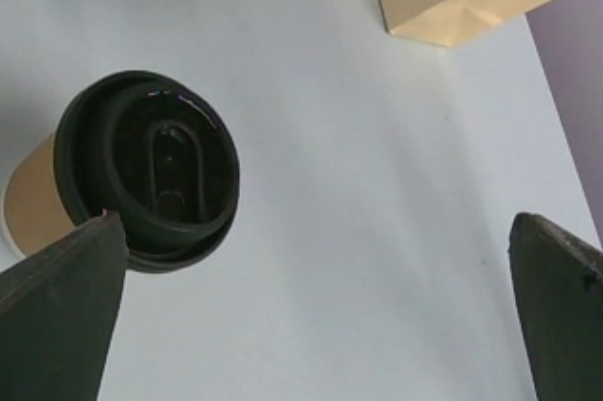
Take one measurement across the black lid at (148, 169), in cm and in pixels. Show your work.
Physical span ≈ 8.6 cm
Edge pixels: (71, 107), (227, 232)
Span in pixels = √((227 − 71)² + (232 − 107)²) = 200 px
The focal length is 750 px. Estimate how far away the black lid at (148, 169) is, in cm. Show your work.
Distance from the camera = focal length × physical span / span in pixels = 750 × 8.6 / 200 = 32.2 cm
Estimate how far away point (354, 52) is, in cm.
62.4
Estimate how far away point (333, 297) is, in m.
0.517
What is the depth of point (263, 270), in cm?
47.6
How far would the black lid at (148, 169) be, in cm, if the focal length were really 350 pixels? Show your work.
Distance from the camera = focal length × physical span / span in pixels = 350 × 8.6 / 200 = 15.1 cm
